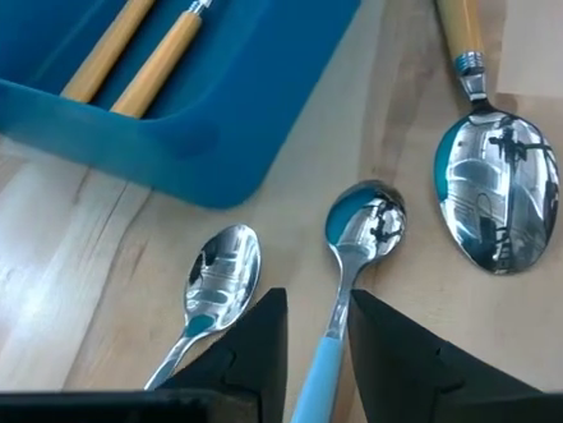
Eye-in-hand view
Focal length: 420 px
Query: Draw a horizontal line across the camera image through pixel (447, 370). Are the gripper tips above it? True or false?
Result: True.
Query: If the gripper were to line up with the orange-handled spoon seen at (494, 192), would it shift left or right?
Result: The answer is right.
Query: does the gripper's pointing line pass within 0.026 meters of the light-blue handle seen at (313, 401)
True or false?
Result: false
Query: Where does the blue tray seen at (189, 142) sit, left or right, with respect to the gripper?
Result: I'm going with left.
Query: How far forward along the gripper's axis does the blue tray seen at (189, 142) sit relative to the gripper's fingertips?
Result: Roughly 34 millimeters.
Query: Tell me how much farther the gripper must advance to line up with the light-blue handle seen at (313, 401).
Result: Around 10 millimeters to go.
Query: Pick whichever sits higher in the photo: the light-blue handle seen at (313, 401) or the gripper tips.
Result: In the photo, the gripper tips appear higher than the light-blue handle seen at (313, 401).
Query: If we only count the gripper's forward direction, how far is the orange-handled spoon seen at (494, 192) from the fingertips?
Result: Around 51 millimeters to go.
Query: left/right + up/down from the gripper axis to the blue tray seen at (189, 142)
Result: Go 39 millimeters to the left and 38 millimeters up.
